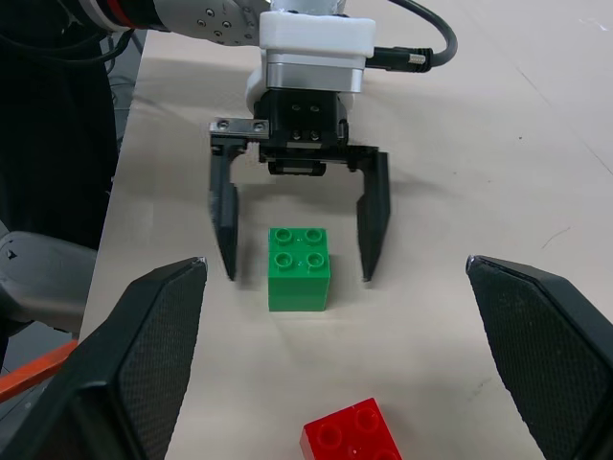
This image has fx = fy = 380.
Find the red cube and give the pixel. (354, 437)
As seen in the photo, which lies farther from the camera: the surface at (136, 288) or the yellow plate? This image doesn't seem to have a yellow plate in it.
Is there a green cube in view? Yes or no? yes
